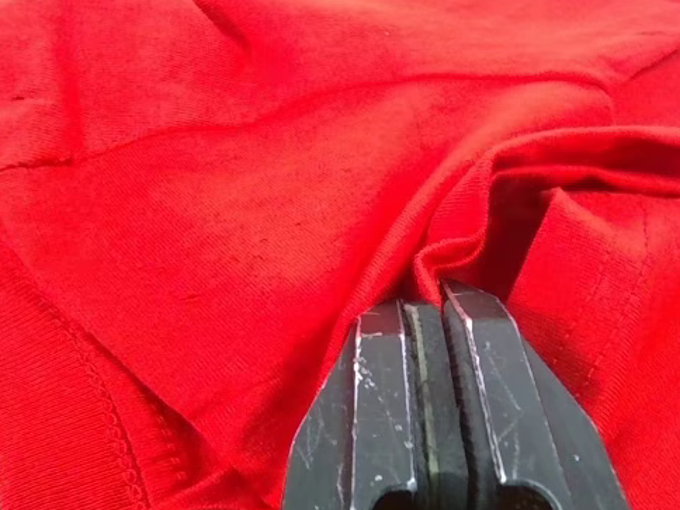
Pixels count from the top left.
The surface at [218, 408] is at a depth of 8.8 centimetres.
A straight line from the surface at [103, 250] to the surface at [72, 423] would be 2.9 centimetres long.
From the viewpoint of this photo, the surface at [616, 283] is 8.4 centimetres away.
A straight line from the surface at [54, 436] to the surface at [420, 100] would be 9.3 centimetres long.
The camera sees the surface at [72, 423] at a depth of 9.0 centimetres.
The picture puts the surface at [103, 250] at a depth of 9.7 centimetres.
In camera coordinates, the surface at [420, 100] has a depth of 11.8 centimetres.
